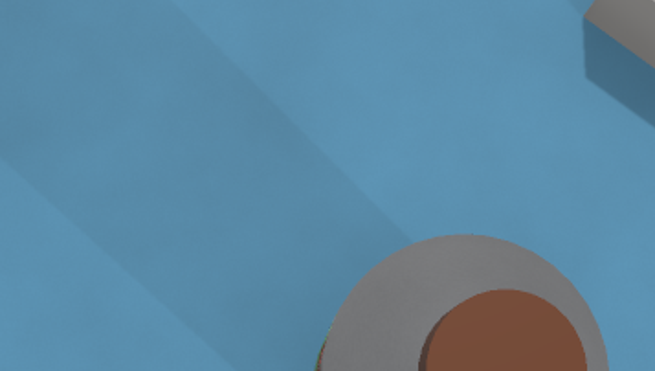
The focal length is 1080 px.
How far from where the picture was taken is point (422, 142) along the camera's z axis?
0.359 meters

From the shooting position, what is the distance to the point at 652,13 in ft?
1.107

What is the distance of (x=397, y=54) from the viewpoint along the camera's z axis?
1.199 ft

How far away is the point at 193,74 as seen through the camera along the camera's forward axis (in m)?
0.362

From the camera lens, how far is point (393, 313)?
0.747ft
